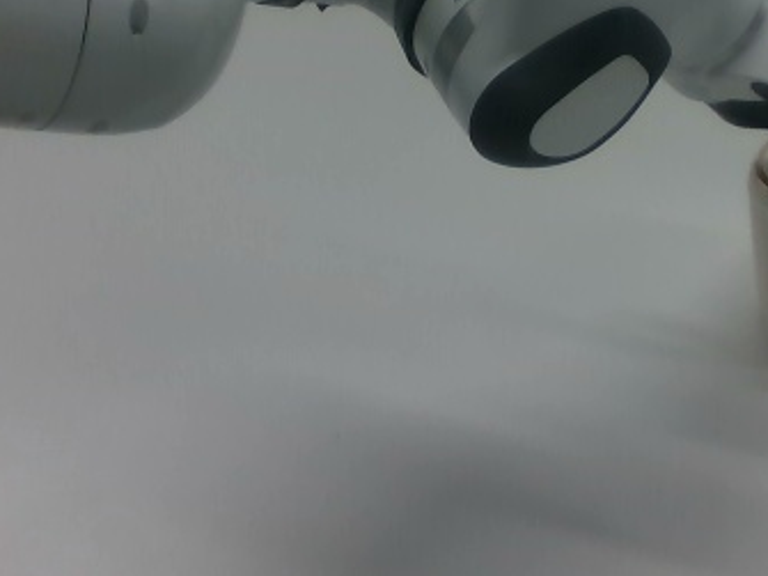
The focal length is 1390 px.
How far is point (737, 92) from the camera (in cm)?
75.6
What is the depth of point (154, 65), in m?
0.56
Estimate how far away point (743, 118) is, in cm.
80.7
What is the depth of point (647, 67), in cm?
69.8
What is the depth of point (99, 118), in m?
0.57
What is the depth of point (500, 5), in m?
0.69
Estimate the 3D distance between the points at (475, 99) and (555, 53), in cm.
4.7
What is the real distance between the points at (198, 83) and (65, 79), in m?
0.06
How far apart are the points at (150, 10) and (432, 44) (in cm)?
20.3
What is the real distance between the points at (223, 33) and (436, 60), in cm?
16.1
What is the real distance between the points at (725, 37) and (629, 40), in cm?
7.0
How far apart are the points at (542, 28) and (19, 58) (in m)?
0.25
